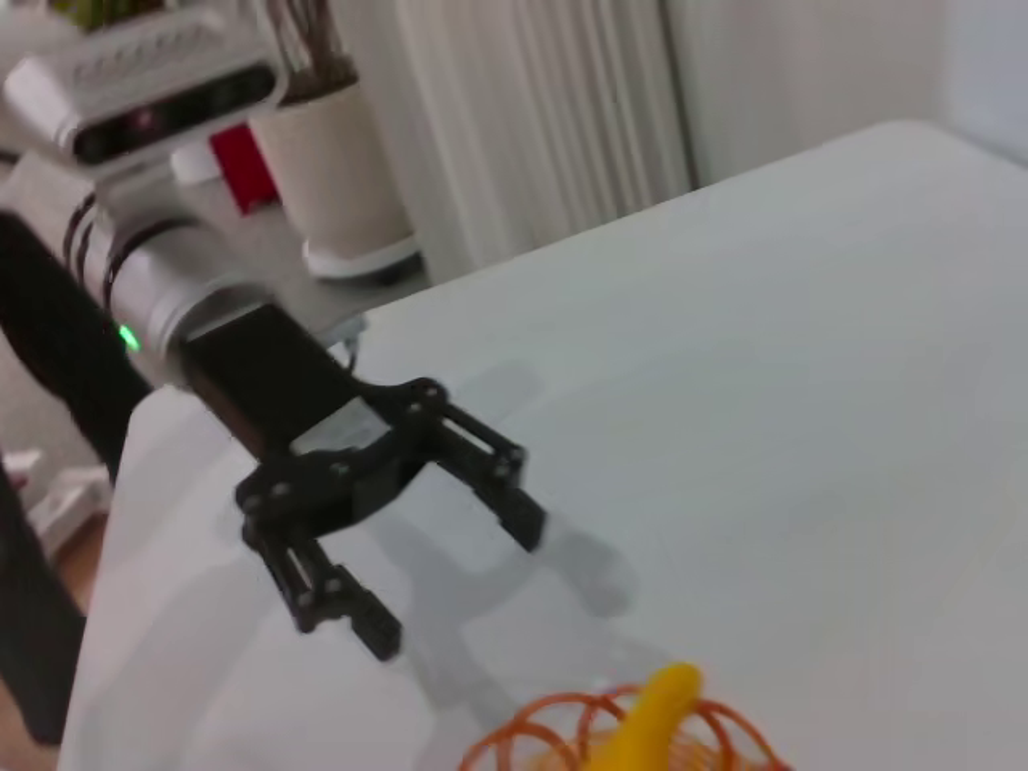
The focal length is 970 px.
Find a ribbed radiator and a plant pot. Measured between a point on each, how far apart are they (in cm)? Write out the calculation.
Ribbed radiator: at (530, 119), depth ≈ 166.1 cm
Plant pot: at (323, 151), depth ≈ 235.7 cm
Difference in the image plane ≈ 50.7 cm
Depth difference = 235.7 - 166.1 = 69.6 cm
Total distance = √(difference in the image plane² + depth difference²) = √(50.7² + 69.6²) = 86.1 cm
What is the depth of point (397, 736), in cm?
38.5
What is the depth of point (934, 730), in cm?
32.4
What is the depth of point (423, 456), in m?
0.354
